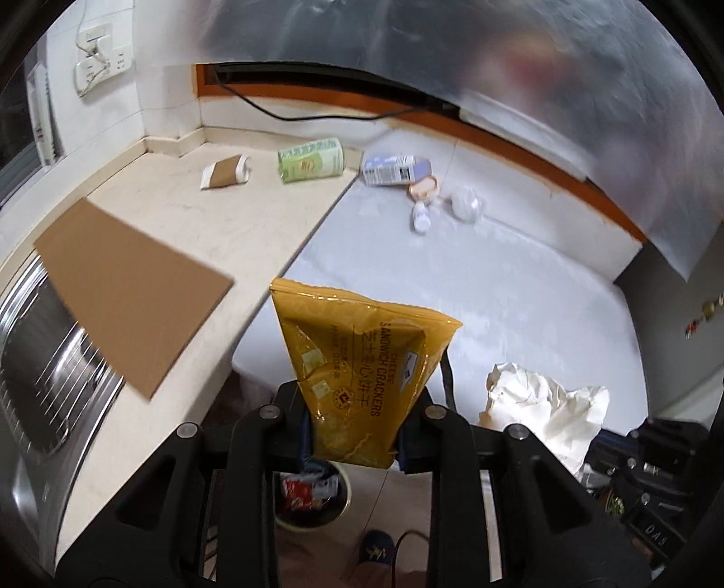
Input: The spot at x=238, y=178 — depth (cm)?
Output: 43.8 cm
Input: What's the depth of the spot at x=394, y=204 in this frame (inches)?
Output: 18.2 in
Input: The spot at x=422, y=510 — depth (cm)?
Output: 73.8 cm
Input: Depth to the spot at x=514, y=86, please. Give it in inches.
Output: 10.7 in
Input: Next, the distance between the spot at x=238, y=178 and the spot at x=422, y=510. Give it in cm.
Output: 113.3 cm
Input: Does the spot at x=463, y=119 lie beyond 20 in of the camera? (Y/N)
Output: N
